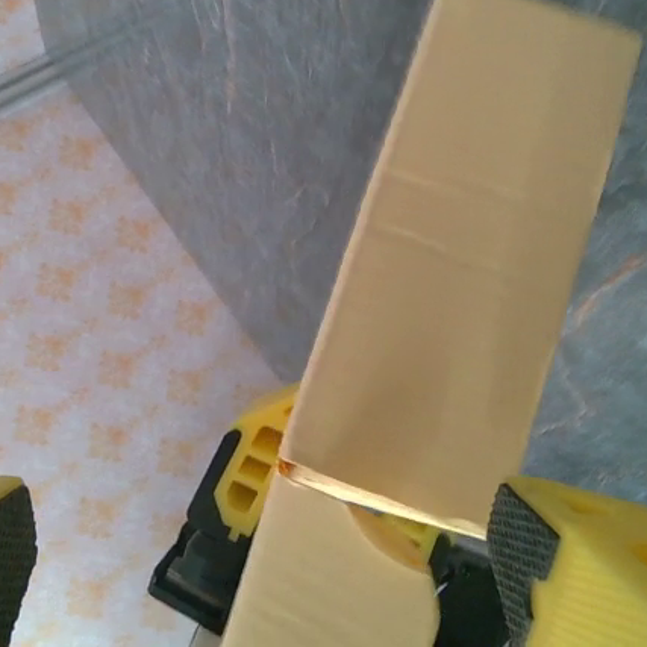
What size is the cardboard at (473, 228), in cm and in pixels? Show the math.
Real span ≈ 10.8 cm
Endpoints: (384, 509), (545, 2)
Span in pixels = √((545 - 384)² + (509 - 2)²) = 532 px
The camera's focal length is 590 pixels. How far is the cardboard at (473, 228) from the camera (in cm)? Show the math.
Depth = focal length × real span / span in pixels = 590 × 10.8 / 532 = 12.0 cm
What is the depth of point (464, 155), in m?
0.12
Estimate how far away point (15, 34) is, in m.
0.74
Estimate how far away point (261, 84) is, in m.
0.36
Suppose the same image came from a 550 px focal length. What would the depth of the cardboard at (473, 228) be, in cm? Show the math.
Depth = focal length × real span / span in pixels = 550 × 10.8 / 532 = 11.2 cm
